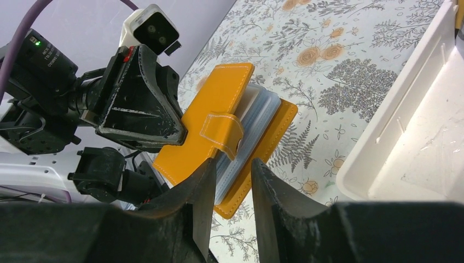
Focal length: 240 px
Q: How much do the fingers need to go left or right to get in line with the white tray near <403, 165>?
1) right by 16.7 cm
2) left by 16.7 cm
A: 1)
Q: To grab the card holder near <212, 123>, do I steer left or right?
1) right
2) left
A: 2)
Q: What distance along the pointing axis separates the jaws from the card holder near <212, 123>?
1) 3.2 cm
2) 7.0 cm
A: 1)
